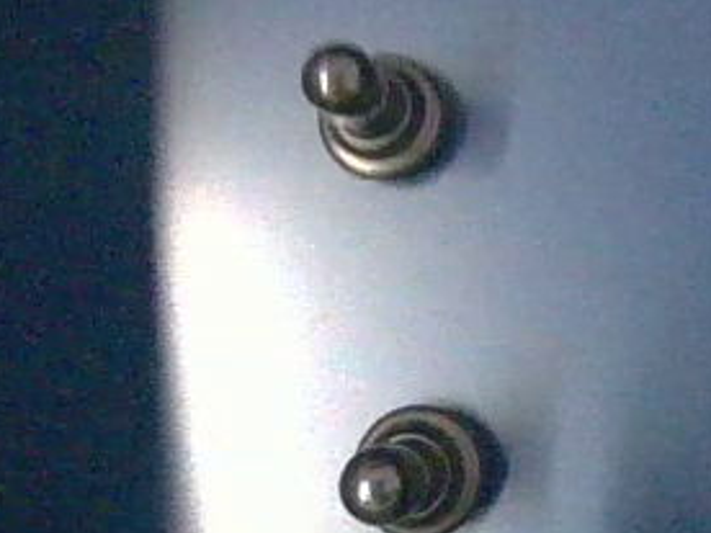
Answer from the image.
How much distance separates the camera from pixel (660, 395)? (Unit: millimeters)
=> 128 mm
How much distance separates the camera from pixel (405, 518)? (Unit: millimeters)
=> 129 mm
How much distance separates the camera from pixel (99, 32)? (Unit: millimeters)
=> 155 mm
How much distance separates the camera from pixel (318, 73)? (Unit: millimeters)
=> 120 mm
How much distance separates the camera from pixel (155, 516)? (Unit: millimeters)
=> 146 mm
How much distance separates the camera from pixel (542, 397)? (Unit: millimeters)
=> 132 mm
